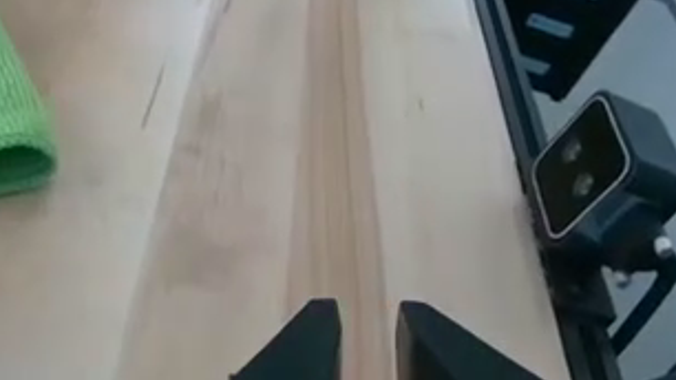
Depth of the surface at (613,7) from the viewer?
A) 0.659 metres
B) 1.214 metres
A
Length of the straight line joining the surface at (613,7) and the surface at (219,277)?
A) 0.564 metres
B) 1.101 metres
A
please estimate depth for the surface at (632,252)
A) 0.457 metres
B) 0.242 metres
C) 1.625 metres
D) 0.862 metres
B
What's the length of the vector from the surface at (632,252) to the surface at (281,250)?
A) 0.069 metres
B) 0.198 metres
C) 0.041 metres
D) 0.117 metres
D
